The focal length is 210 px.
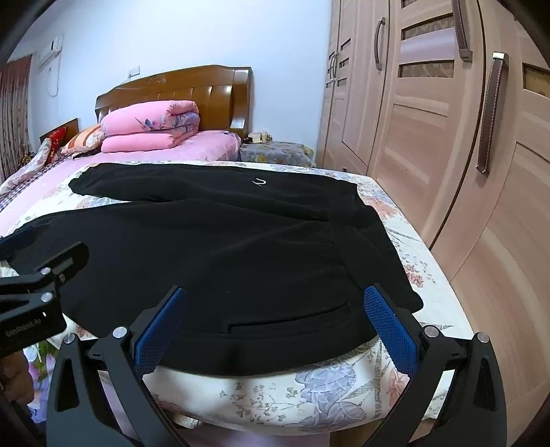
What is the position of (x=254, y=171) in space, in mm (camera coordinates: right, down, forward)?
(-54, -137, 490)

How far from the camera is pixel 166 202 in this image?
314mm

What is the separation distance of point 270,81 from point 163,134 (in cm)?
96.3

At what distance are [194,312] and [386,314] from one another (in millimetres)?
170

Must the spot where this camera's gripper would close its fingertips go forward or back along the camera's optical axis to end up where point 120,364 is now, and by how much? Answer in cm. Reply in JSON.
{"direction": "back", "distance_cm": 8.4}

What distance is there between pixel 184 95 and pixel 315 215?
1.735m

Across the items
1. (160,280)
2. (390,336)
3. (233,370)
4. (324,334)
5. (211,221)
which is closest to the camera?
(390,336)

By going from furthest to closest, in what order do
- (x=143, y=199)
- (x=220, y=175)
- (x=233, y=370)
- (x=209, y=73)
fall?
(x=209, y=73) → (x=220, y=175) → (x=143, y=199) → (x=233, y=370)

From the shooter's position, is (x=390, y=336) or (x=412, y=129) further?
(x=412, y=129)

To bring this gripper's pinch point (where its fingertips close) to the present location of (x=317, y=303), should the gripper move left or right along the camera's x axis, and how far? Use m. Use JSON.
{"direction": "right", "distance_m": 0.039}

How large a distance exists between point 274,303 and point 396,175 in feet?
1.458

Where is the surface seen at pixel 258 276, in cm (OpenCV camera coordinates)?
(-2.0, 5.2, 22.6)

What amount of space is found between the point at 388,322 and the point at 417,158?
41.9 cm

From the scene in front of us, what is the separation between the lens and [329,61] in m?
1.184

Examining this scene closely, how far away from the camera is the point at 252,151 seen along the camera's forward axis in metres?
1.422

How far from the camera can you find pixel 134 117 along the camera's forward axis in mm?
989

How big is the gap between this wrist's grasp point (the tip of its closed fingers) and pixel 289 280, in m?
0.096

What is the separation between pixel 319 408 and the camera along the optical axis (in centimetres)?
12.3

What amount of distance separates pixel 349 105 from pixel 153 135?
1.126 m

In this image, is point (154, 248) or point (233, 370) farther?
point (154, 248)

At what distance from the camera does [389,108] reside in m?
0.462

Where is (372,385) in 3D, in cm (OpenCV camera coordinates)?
(8.6, 14.1, 13.6)

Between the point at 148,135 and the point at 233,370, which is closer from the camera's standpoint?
the point at 233,370

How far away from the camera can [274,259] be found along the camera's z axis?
246 mm

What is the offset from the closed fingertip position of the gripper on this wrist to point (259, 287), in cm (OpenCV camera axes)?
(-1.9, 2.4, 8.5)

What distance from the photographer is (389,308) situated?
83 mm

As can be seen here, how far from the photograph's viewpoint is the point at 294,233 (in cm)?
28.5
